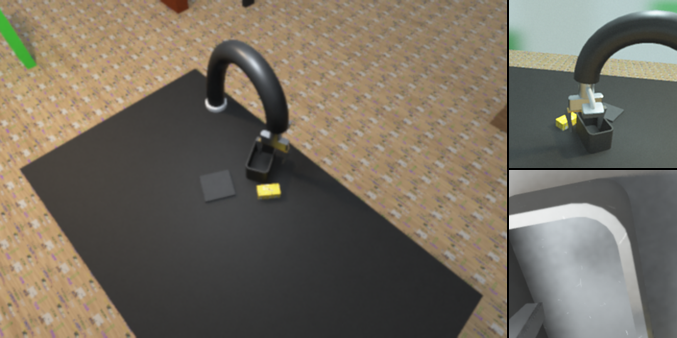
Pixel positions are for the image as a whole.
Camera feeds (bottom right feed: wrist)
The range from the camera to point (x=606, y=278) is 0.174 meters.
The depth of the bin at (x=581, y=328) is 0.193 meters.
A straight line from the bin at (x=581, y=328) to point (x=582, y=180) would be 0.105 meters long.
